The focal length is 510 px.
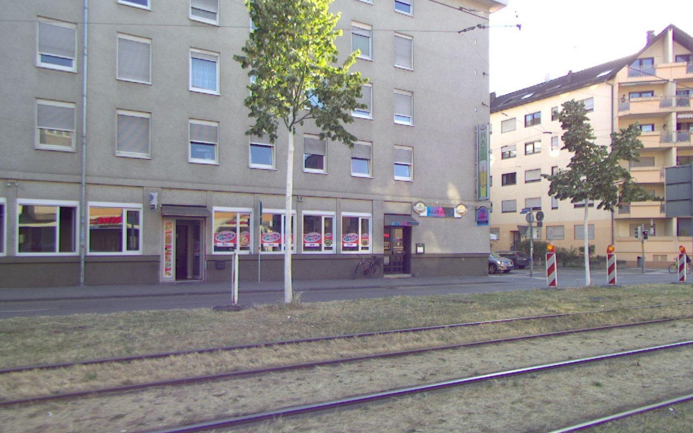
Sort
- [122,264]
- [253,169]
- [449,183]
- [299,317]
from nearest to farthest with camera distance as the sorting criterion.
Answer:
1. [299,317]
2. [122,264]
3. [253,169]
4. [449,183]

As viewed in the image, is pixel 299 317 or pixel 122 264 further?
pixel 122 264

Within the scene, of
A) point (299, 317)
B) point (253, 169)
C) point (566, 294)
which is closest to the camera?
point (299, 317)

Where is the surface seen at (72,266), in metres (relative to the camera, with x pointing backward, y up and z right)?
(-17.48, -1.67, -9.55)

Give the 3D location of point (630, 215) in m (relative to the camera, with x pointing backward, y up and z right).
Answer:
(-44.02, 0.11, 24.60)

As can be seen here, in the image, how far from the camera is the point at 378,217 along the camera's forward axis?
2447 centimetres

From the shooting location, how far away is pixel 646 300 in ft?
43.0

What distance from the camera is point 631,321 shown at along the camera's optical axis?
9.67 m

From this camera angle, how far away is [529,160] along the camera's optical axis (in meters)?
51.4

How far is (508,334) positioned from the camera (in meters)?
8.32

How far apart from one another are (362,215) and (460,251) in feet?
21.2

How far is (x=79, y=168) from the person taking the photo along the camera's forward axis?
57.8ft

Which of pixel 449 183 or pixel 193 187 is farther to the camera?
pixel 449 183

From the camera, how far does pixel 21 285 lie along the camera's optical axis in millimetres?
16705

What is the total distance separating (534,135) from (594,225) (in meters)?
10.9

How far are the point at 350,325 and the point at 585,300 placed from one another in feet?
23.6

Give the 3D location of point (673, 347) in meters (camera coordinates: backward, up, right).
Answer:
(-7.25, -1.81, 4.70)

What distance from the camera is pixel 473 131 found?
2802 centimetres

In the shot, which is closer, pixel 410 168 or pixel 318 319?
pixel 318 319

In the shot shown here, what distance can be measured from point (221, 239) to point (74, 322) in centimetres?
1186

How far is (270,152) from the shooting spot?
2183cm

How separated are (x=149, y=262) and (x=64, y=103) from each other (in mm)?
6086

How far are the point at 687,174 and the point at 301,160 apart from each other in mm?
14921
